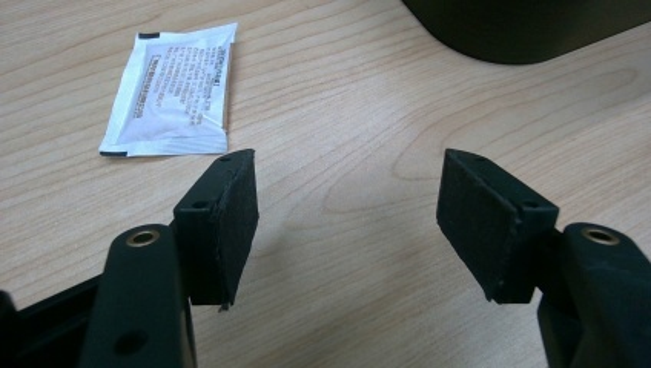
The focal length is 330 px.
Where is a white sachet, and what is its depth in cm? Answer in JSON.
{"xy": [171, 91], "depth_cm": 13.7}
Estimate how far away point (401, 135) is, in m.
0.133
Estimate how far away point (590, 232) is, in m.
0.067
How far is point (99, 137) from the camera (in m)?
0.133
